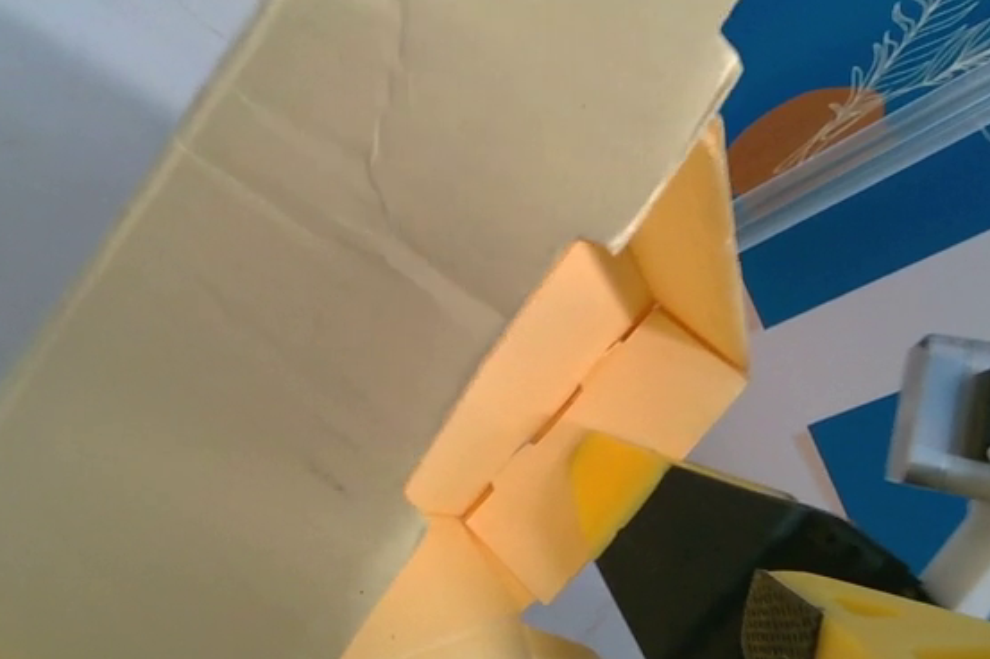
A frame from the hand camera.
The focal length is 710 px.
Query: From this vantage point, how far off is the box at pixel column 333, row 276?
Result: 0.064 metres.
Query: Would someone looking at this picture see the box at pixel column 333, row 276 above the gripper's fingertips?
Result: Yes.
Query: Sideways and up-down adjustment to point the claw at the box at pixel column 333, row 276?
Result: Left 0.013 metres, then up 0.050 metres.
